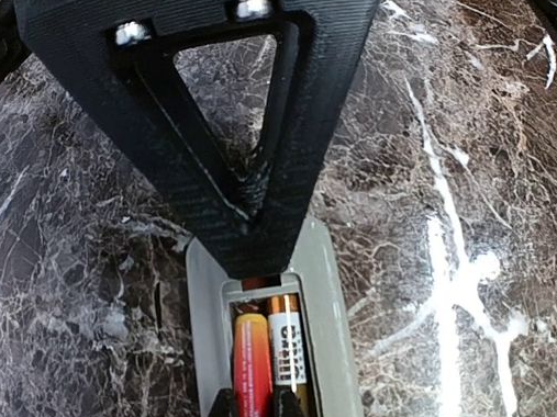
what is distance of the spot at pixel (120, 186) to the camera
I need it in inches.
6.0in
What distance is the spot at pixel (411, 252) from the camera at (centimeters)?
13.5cm
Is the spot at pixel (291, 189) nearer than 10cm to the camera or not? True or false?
true
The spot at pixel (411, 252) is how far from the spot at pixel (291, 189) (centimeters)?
7.4cm
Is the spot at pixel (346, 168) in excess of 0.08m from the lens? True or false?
true
